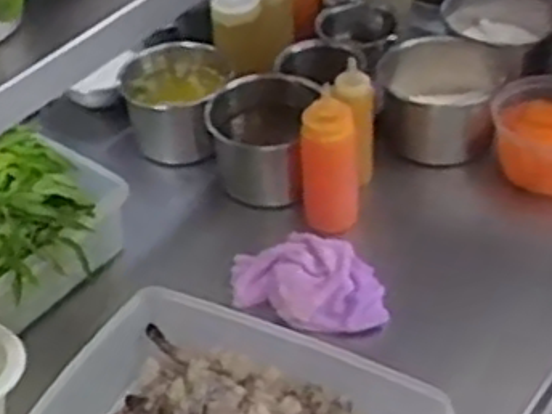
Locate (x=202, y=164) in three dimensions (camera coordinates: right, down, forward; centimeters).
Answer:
(-9.4, -5.5, 120.9)

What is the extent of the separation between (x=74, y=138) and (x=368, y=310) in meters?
0.500

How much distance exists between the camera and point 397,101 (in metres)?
1.139

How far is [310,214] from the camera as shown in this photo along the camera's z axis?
1.179m

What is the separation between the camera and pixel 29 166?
1011mm

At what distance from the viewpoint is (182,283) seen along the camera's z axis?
124.8 centimetres

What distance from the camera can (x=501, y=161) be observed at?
1161mm

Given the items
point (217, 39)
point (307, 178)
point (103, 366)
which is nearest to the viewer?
point (103, 366)

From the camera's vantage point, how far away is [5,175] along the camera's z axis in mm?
977

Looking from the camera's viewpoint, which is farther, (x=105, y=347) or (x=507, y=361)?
(x=507, y=361)

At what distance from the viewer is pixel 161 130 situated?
1242 mm

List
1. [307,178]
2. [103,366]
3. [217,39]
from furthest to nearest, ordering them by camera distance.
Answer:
1. [217,39]
2. [307,178]
3. [103,366]

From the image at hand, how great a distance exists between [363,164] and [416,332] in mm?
287

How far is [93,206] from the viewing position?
3.386 ft

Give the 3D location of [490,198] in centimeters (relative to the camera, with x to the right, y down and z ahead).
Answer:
(26.4, -1.2, 120.3)

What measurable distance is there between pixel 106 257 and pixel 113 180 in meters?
0.098

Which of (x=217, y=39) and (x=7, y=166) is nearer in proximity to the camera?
(x=7, y=166)

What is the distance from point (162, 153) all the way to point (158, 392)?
429 millimetres

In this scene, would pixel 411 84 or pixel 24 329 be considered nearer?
pixel 24 329

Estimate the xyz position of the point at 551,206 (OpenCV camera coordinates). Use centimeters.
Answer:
(34.2, -0.2, 122.0)

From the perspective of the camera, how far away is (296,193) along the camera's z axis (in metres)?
1.145

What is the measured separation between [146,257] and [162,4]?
0.600 metres

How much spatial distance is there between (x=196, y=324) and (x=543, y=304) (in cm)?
53.8
